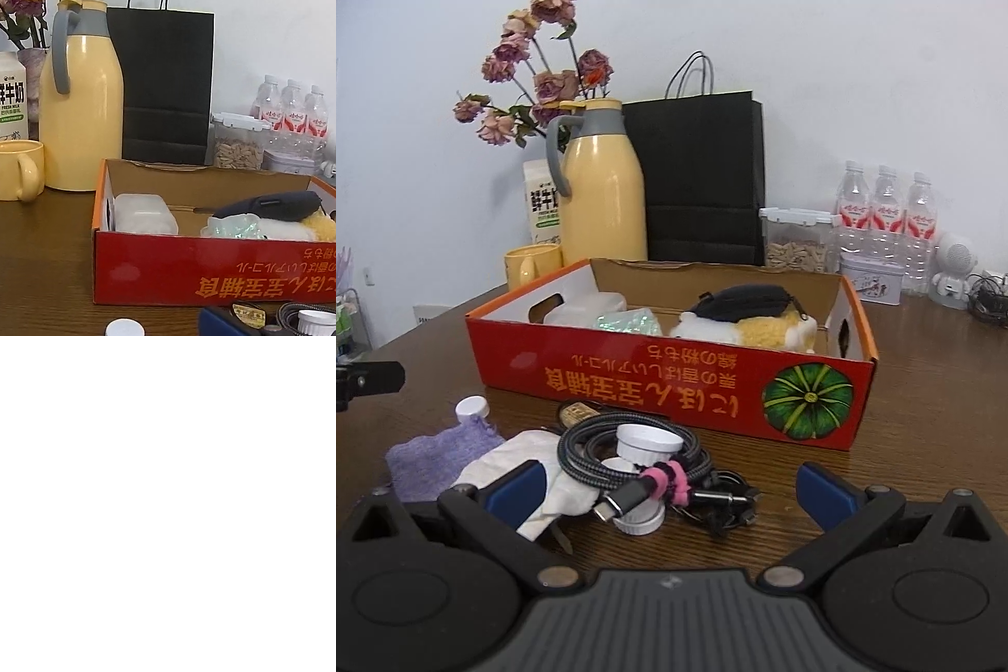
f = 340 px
Of the two, the white cap located at column 124, row 335 and the point at column 274, row 102, which one is farther back?
the point at column 274, row 102
If you measured straight from the point at column 232, row 226 to the point at column 62, row 206 with a ruler, what would you get?
25.7 cm
Work out how far the point at column 232, row 226 is from the camera's viewpoint.
32.1 cm
How far does the point at column 160, row 81 lie from the point of view of this shot?
64.7 cm
Report the depth value at the point at column 88, row 237.
38.6 cm
Camera distance of the point at column 29, row 4?
50.1 cm
Which is farther from the spot the photo was taken from, the point at column 225, row 270 or the point at column 62, row 206?
the point at column 62, row 206
